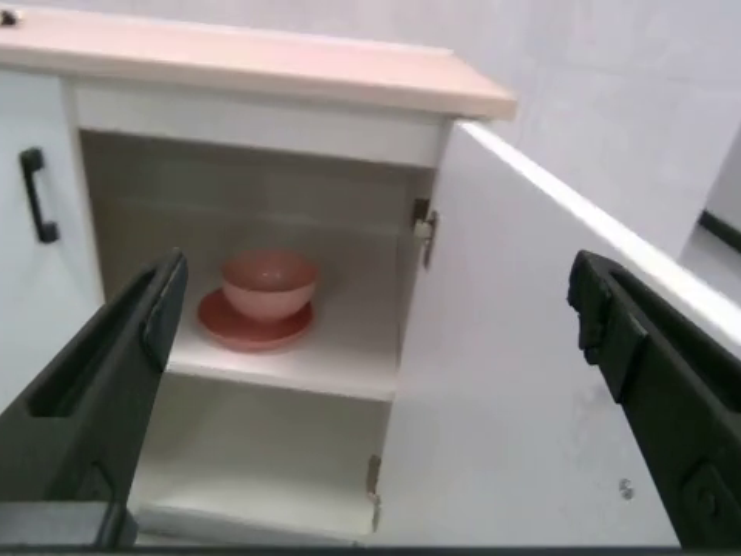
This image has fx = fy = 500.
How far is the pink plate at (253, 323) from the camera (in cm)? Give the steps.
Real span ≈ 14.8 cm
Opposite edges: (198, 315), (305, 331)
Span in pixels = √((305 − 198)² + (331 − 315)²) = 108 px
Depth = focal length × real span / span in pixels = 500 × 14.8 / 108 = 68.5 cm
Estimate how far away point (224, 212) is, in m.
0.977
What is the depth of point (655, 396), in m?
0.088
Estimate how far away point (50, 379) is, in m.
0.082
